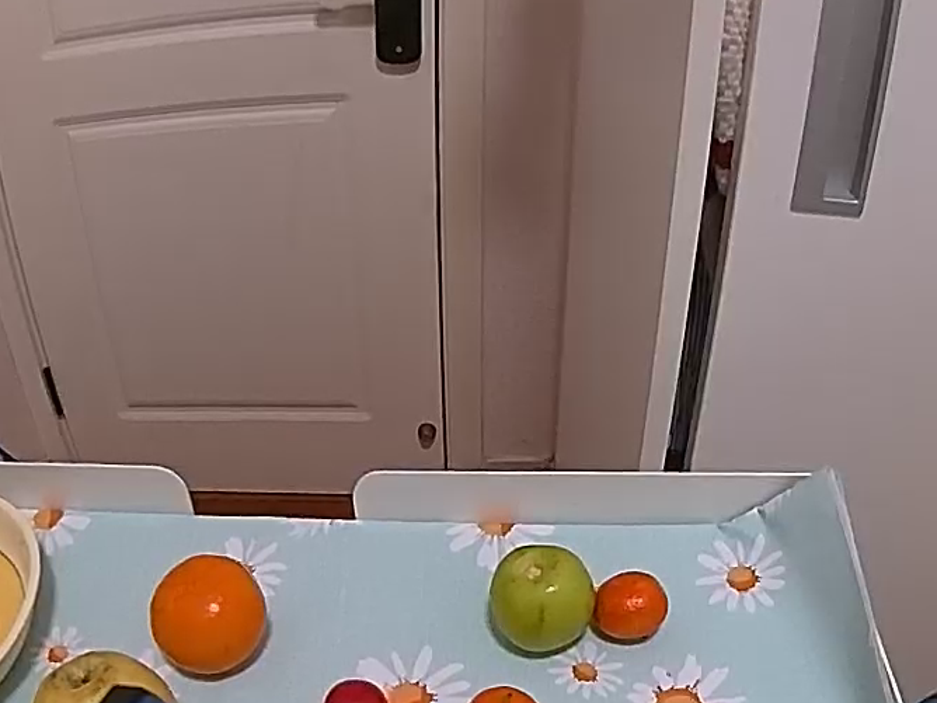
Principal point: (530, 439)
- Compute the position of the larger green apple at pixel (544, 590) relative to the camera in cm. Axis convention: x right, y down, z forward.
= (0.5, 6.5, 41.2)
